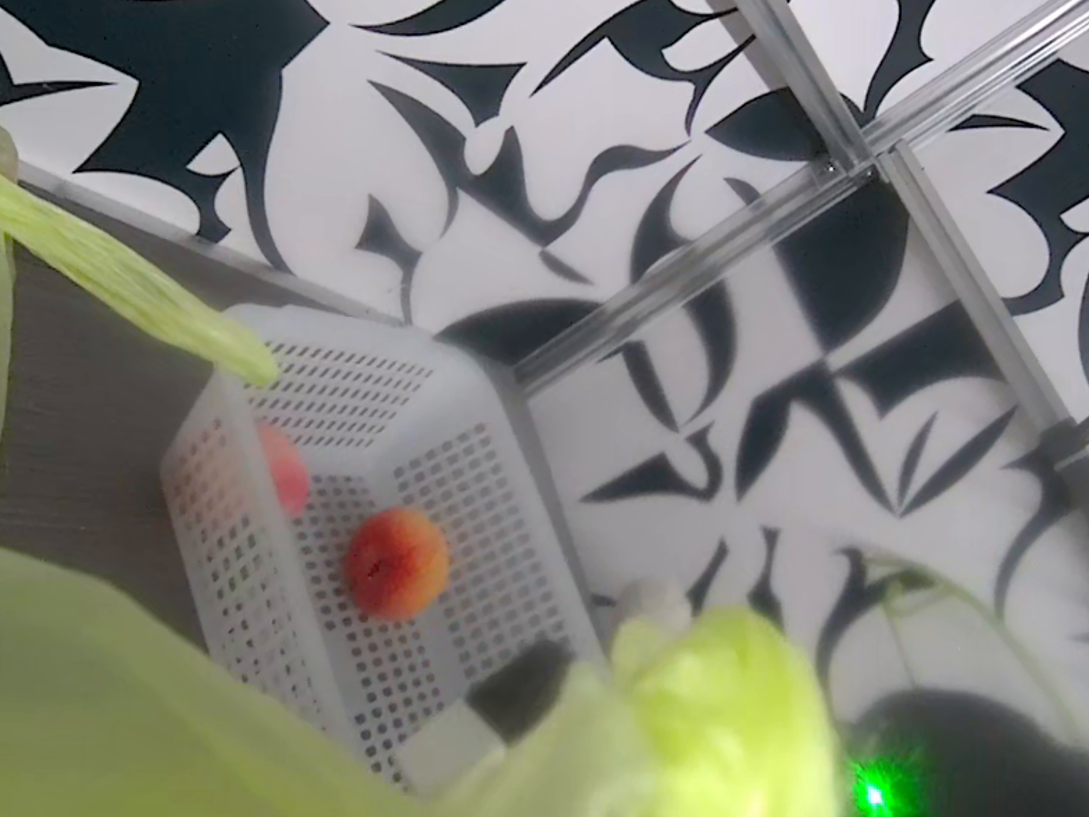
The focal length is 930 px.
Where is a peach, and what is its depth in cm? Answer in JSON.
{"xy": [396, 553], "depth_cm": 59.9}
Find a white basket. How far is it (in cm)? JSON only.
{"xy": [388, 409], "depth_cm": 66.9}
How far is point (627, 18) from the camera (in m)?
0.697
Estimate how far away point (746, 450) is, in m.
0.945
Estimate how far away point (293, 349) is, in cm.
54.7
